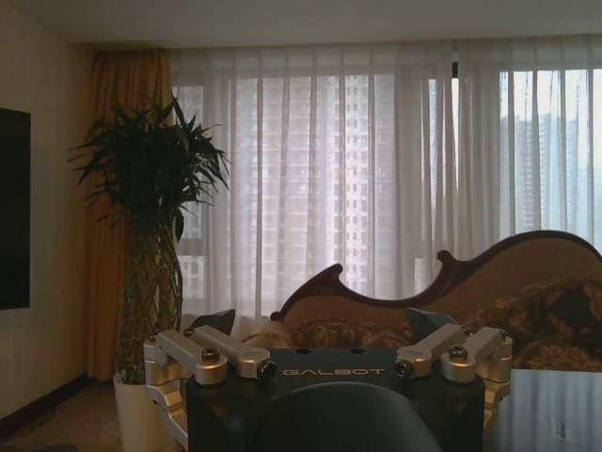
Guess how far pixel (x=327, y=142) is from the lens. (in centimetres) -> I'd estimate 254.5 cm.
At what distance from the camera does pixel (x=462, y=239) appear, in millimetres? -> It's 2481 mm away.
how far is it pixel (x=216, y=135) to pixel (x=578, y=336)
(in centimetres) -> They're about 231.2 cm apart.
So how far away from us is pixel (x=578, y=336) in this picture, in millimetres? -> Its depth is about 1530 mm.
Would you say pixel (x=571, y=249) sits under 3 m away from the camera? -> Yes
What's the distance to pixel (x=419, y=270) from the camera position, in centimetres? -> Roughly 249.2 cm from the viewpoint.
